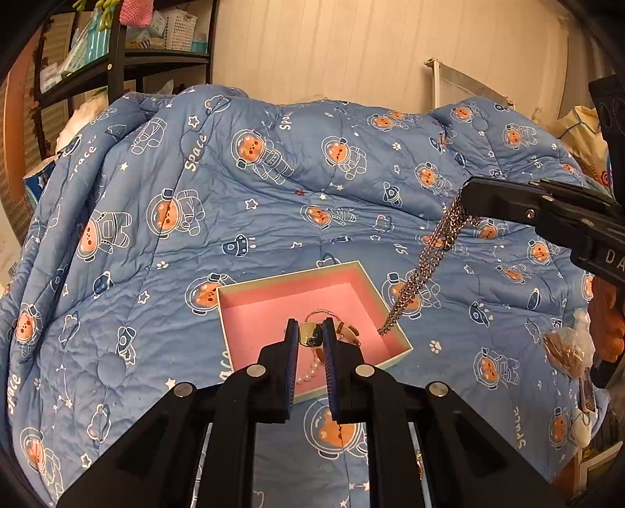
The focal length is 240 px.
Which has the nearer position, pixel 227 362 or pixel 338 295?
pixel 227 362

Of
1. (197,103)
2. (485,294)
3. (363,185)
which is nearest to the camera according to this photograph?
(197,103)

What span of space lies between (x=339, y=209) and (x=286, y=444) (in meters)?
0.443

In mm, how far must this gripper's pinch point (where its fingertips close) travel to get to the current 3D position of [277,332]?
179

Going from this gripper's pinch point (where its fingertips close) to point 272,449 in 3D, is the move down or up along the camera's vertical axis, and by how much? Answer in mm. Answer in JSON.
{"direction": "down", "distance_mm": 156}

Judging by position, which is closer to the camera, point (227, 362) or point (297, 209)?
point (227, 362)

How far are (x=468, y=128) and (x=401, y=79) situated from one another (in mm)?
690

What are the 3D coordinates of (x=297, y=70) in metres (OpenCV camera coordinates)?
(-0.076, -0.986, 0.934)

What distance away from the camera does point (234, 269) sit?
0.360m

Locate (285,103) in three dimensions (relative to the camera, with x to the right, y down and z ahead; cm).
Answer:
(-14.0, -84.5, 106.1)

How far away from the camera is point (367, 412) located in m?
0.065

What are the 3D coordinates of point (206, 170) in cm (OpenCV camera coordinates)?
(-18.5, -16.4, 36.9)

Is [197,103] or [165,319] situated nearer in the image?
[165,319]

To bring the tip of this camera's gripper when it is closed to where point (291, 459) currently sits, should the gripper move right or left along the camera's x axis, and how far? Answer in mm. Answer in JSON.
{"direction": "left", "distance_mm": 21}

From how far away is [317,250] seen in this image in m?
0.402

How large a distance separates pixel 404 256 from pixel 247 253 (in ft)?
0.890

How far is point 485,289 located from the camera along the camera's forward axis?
1.201 ft

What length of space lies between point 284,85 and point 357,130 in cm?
82.4

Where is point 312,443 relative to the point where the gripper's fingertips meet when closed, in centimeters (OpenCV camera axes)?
(0.1, 15.4, 6.9)

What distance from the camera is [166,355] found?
239 millimetres

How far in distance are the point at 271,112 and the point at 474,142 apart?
0.602 m

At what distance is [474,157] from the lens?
569 millimetres

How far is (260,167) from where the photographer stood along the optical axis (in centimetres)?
42.8

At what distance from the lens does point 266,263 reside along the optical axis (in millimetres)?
377

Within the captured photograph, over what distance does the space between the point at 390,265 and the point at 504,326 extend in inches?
10.41

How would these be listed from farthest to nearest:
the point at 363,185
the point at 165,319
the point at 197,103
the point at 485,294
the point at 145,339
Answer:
the point at 363,185 → the point at 485,294 → the point at 197,103 → the point at 165,319 → the point at 145,339

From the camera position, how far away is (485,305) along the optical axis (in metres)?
0.363
